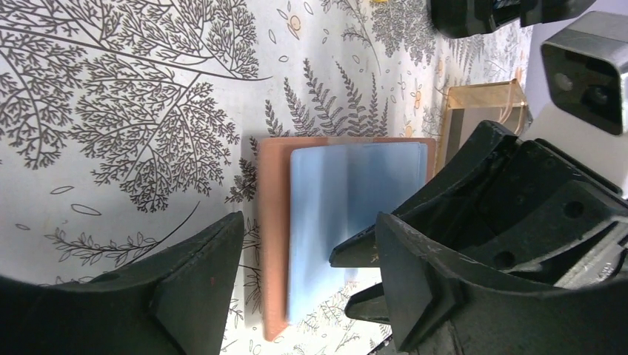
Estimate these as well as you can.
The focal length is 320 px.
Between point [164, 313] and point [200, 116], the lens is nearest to point [164, 313].
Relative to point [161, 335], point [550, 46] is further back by 0.074 meters.
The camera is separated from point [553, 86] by 0.160 meters.
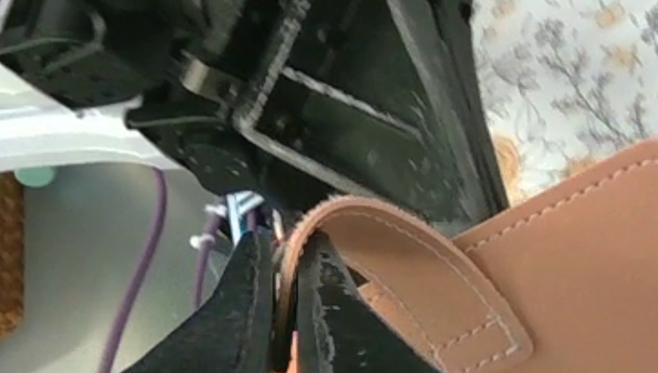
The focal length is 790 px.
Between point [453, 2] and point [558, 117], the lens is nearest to point [453, 2].
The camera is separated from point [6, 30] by 0.354 meters.
